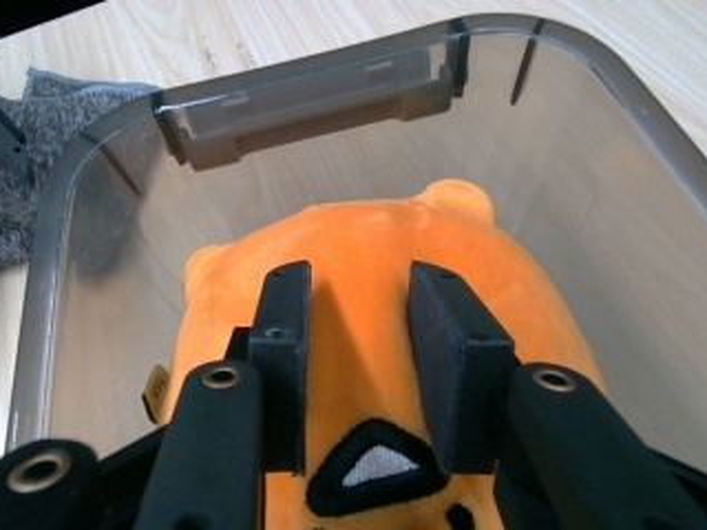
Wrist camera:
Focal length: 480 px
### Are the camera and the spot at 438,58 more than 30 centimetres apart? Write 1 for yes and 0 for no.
0

